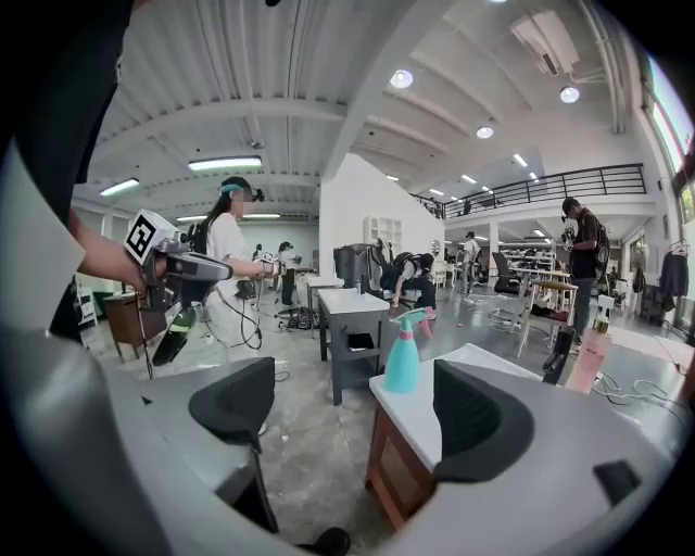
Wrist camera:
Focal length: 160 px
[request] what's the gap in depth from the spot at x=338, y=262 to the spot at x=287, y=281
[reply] about 2.9 feet
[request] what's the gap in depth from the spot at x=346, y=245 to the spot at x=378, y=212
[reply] about 4.0 feet
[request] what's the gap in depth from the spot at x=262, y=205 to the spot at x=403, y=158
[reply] about 7.4 feet
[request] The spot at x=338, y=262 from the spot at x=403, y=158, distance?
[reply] about 23.8 feet
